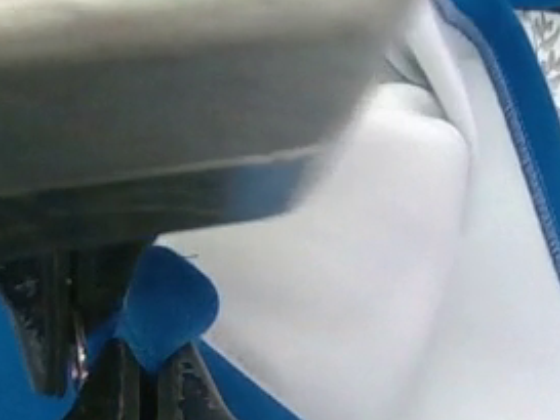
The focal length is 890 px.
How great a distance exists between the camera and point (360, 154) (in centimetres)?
40.3

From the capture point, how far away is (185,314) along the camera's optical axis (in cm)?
13.5

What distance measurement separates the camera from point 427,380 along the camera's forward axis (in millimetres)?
385

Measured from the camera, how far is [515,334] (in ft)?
1.353

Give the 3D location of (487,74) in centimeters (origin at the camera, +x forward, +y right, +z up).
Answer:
(49.7, 10.8, 7.2)

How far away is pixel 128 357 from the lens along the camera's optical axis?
0.128 meters

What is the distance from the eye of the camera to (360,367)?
36.9cm

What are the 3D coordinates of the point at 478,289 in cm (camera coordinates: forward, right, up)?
(42.2, 8.9, -3.7)

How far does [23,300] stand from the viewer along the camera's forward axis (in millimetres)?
160

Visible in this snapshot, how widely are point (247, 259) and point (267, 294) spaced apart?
0.016 m

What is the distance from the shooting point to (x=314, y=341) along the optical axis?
36.6 centimetres

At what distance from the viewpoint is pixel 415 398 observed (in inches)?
14.86

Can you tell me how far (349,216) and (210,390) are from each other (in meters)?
0.275

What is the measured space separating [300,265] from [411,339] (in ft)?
0.189

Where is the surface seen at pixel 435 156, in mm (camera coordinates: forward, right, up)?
(421, 69, 24)
